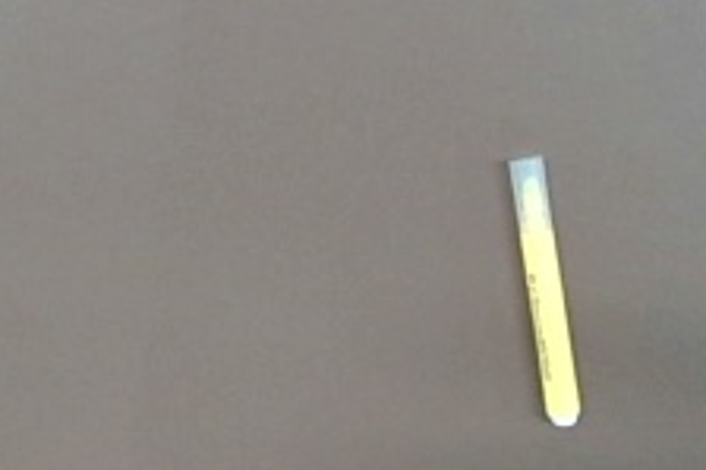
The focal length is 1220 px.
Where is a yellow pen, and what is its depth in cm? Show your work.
Pixel: (543, 291)
Edges: (525, 160), (565, 428)
Apparent span = √((565 − 525)² + (428 − 160)²) = 271 px
True span ≈ 13.5 cm
Depth = focal length × true span ÷ apparent span = 1220 × 13.5 ÷ 271 = 60.8 cm
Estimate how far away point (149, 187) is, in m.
0.59
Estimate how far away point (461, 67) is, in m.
0.57
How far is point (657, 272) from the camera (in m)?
0.59
